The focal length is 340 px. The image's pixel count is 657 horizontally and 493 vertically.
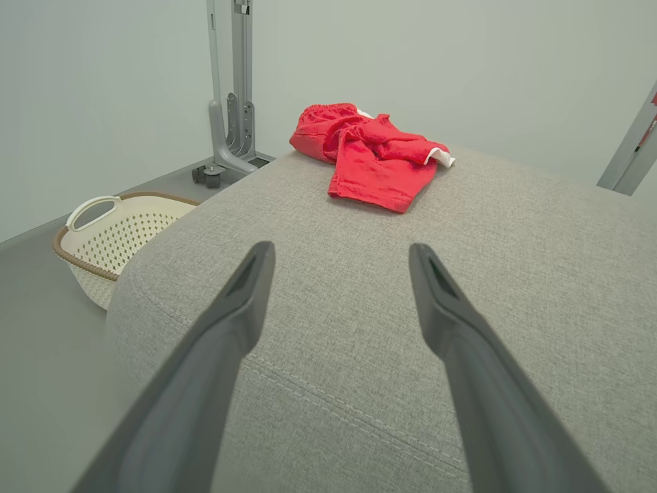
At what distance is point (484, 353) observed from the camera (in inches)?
2.72

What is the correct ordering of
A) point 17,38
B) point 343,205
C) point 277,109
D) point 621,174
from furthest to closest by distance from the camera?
point 277,109 → point 621,174 → point 17,38 → point 343,205

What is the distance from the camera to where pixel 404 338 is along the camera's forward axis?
0.762 feet

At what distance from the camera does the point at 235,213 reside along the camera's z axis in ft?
1.058

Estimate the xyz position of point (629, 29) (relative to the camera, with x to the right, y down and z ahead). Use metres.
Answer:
(0.571, -0.410, 0.578)

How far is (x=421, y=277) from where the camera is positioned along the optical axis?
0.094m

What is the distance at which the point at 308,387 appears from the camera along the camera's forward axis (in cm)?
21.6

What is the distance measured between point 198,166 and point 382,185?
0.813m

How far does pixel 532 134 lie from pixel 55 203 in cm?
105.7

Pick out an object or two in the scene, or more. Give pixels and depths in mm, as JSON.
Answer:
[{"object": "garment", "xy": [373, 157], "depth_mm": 369}, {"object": "basket", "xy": [111, 235], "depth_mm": 693}]

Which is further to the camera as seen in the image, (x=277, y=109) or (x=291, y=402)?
(x=277, y=109)

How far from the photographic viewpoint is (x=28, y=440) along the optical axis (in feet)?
1.283

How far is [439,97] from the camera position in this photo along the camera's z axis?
79.3 cm

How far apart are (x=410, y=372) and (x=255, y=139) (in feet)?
3.422

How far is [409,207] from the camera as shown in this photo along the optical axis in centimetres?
34.5

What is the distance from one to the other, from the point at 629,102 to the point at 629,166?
0.444 feet

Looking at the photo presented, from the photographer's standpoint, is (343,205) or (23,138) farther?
(23,138)

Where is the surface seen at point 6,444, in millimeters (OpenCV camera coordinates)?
(-384, 237, 383)
